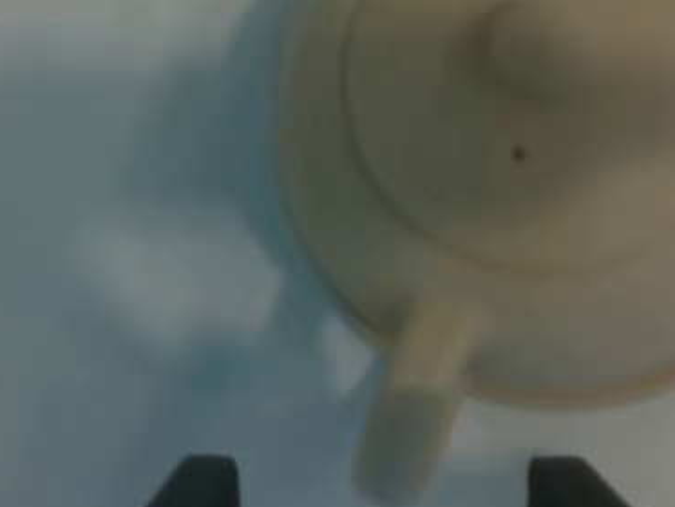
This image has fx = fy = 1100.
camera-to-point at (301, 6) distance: 9.0 inches.
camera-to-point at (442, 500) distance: 8.9 inches.
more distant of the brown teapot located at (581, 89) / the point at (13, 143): The point at (13, 143).
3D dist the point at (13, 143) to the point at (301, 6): 2.8 inches.
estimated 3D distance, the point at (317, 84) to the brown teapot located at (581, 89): 2.1 inches.
